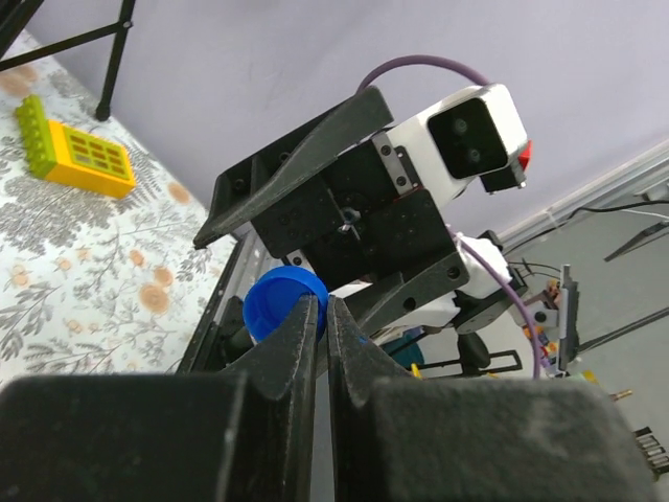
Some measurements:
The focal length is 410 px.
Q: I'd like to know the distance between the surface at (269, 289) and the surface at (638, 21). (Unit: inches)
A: roughly 27.5 inches
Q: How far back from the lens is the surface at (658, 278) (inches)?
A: roughly 87.3 inches
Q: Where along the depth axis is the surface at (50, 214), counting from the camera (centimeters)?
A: roughly 42.7 centimeters
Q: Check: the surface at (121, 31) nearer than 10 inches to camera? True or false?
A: false
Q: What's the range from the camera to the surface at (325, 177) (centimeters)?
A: roughly 24.4 centimeters
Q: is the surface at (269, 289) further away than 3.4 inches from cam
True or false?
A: true
